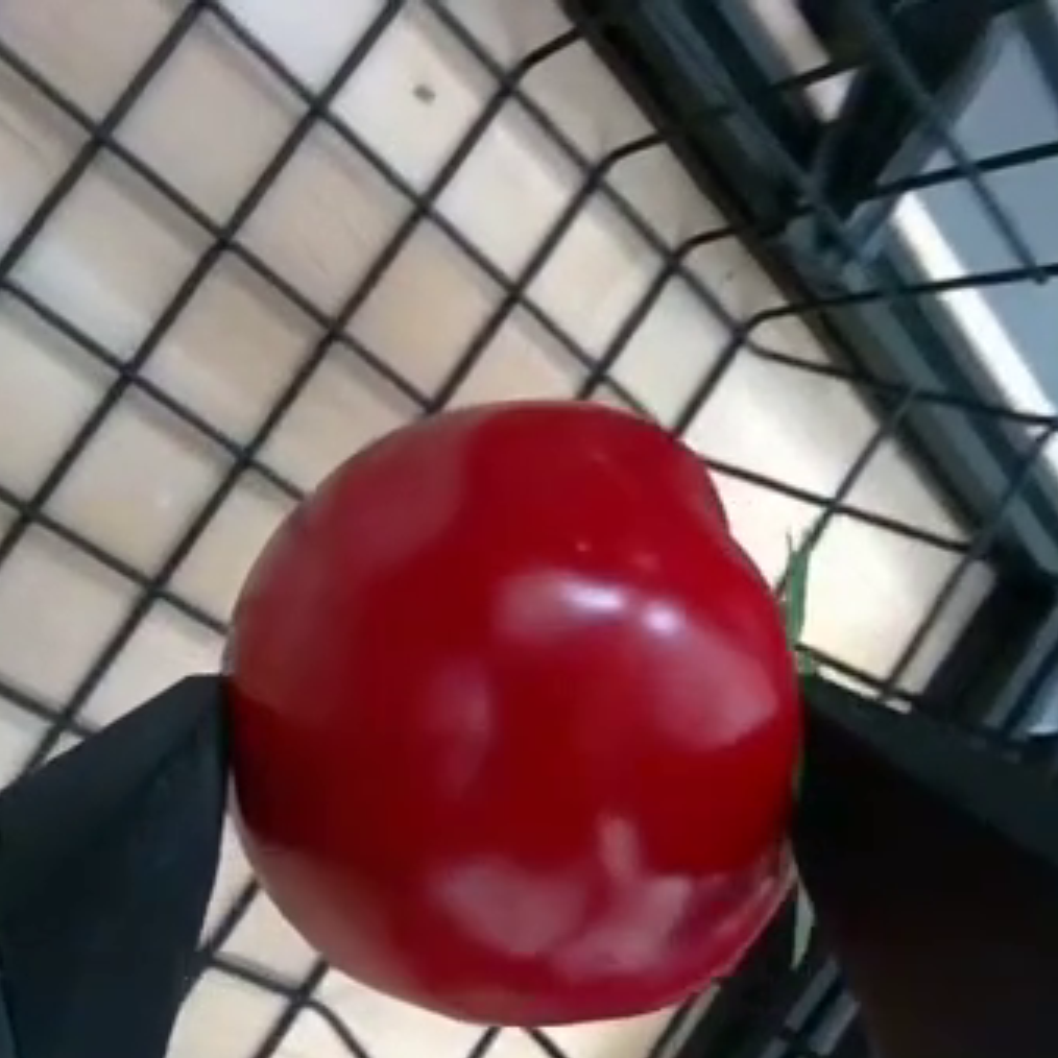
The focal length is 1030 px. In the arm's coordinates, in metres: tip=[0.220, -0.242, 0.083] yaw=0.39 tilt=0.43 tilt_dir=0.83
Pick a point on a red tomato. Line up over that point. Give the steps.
Red tomato: pixel (511, 705)
Going straight down, the gripper lands at: (526, 731)
Offset right in the picture ≈ -0.011 m
Offset up in the picture ≈ 0.010 m
Picture right, in the arm's axes = (cos(yaw), sin(yaw)) = (cos(0.39), sin(0.39)) = (0.925, 0.380)
Picture up, in the arm's axes = (-sin(yaw), cos(yaw)) = (-0.380, 0.925)
Move = offset right × picture right + offset up × picture up = -0.011 × (0.925, 0.380) + 0.010 × (-0.380, 0.925) = (-0.014, 0.005) m
New position = tip + move = (0.220, -0.242) + (-0.014, 0.005) = (0.206, -0.237) m
Length of the move = √((-0.014)² + 0.005²) = 0.015 m
Already lined up (within 0.02 m)? 0.015 < 0.02, so yes
